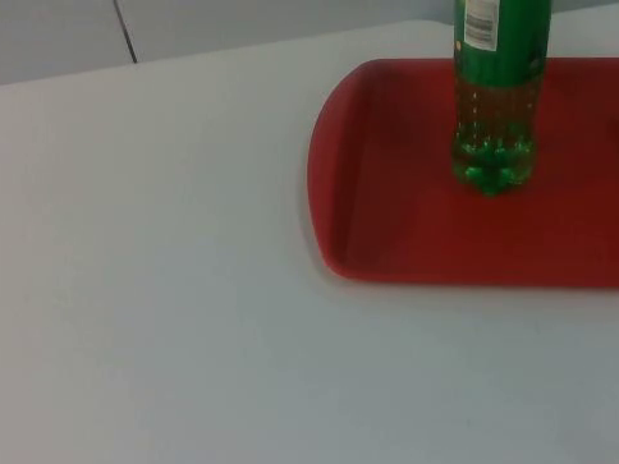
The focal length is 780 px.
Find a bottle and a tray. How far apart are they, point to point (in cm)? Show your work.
Bottle: pixel (500, 50), depth ≈ 48.4 cm
Tray: pixel (614, 211), depth ≈ 55.9 cm
Difference in the image plane ≈ 12.7 cm
Depth difference = 55.9 − 48.4 = 7.5 cm
Distance = √(difference in the image plane² + depth difference²) = √(12.7² + 7.5²) = 14.7 cm
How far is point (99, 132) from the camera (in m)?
0.65
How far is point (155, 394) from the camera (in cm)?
48.0
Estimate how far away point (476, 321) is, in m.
0.51
